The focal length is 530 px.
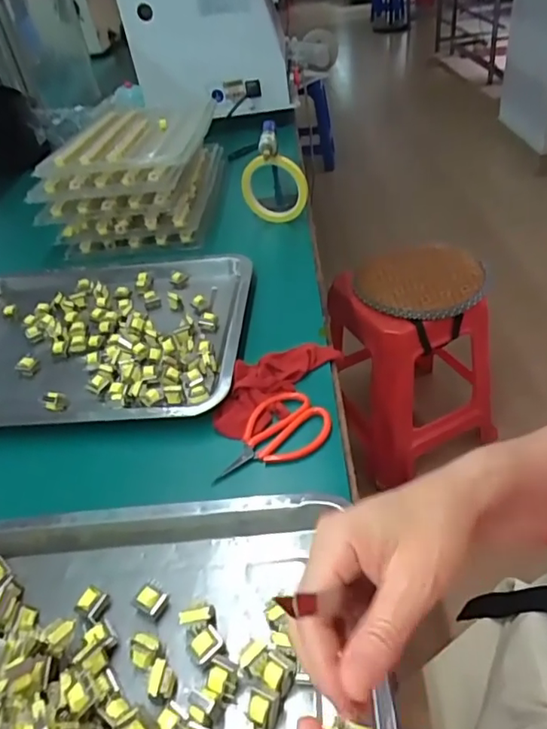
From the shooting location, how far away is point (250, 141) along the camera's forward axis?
3.576ft

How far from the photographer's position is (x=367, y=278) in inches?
43.28

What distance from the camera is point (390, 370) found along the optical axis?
1091mm

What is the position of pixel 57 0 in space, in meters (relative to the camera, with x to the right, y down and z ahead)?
(-0.632, -1.068, 1.546)

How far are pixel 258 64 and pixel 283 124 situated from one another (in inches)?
4.88

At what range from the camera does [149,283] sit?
0.701m

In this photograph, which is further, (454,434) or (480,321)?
(454,434)

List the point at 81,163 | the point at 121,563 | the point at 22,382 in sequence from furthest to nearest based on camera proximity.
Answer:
the point at 81,163 > the point at 22,382 > the point at 121,563

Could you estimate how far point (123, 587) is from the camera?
39.8cm

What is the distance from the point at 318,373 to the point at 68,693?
323 millimetres

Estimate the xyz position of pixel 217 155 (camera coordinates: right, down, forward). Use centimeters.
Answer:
(-9.9, -37.1, 93.6)

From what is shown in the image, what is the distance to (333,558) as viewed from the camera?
0.263m

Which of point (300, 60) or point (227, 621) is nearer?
point (227, 621)

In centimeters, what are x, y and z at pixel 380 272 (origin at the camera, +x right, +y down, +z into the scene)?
(22.1, -19.1, 108.6)

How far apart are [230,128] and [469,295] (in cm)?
60.1

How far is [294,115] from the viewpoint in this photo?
110.3 cm

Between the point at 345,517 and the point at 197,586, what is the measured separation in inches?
6.67

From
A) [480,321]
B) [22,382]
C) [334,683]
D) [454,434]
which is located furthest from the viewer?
[454,434]

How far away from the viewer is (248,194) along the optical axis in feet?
2.523

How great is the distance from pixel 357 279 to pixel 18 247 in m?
0.721

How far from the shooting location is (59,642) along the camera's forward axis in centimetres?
34.6

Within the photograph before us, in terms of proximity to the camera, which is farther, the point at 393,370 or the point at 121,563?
the point at 393,370

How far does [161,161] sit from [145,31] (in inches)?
19.16
